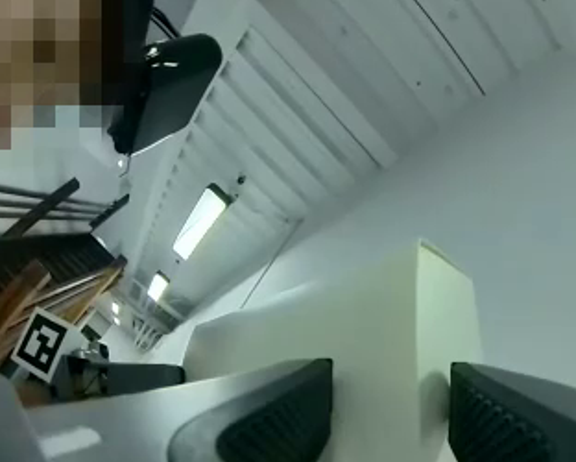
Is point x=204, y=161 less than 5 feet away from where the picture was taken? Nope
Check the photo: how much farther is point x=154, y=182 than point x=512, y=84? I'd say 5.7 feet.
Check the photo: how much farther is point x=152, y=161 than point x=532, y=130? About 6.0 feet further away.
How much distance separates the camera from point x=360, y=37? Around 4.0 feet.
